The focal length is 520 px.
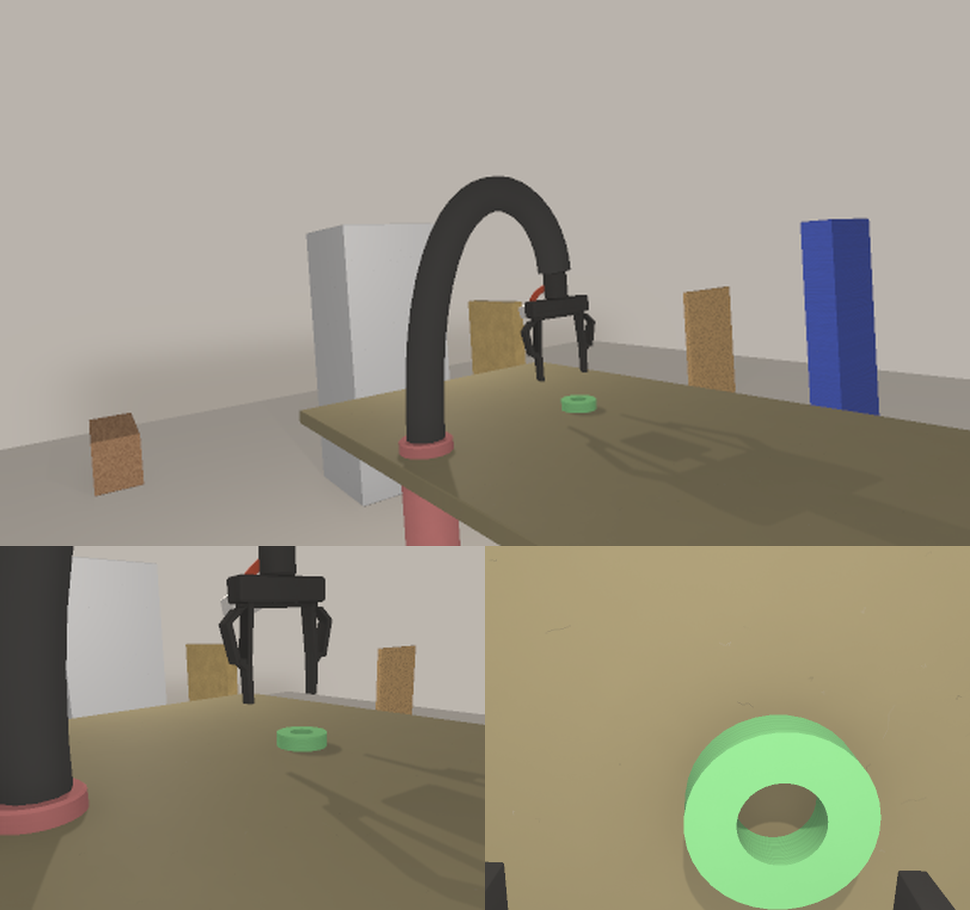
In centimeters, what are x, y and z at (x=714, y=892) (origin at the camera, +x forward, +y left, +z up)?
(21.6, 0.5, -6.6)

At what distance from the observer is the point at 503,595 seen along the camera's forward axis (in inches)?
6.79

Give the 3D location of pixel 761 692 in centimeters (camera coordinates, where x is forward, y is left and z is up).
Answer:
(18.9, -1.2, 1.3)

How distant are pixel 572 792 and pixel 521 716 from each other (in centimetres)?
3.5

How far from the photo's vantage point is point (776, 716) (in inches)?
7.50

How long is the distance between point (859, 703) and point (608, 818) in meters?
0.104

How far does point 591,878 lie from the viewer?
0.691ft

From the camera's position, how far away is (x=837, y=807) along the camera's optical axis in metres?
0.184

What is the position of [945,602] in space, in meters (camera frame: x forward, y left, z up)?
(0.181, -0.076, 0.044)

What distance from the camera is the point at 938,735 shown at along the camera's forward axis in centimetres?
19.8

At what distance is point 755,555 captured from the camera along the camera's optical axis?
17.3cm

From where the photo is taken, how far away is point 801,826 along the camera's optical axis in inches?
8.18

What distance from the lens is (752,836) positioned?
203mm

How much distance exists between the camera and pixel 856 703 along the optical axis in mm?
192
